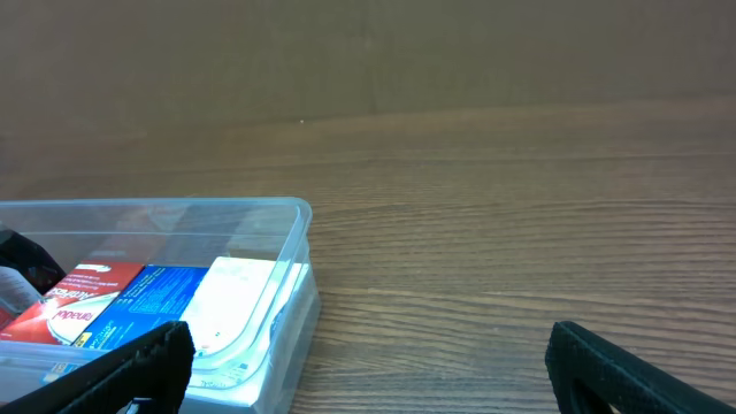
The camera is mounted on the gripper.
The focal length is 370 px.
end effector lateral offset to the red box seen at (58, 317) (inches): 9.8 to the left
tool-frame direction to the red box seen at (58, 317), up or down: down
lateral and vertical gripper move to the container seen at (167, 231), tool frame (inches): 6.5 to the left, then 3.1 down
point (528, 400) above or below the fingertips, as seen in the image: below
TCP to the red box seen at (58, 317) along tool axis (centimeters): 15.9
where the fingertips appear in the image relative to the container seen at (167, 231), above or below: below
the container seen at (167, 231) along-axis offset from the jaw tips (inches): 7.9
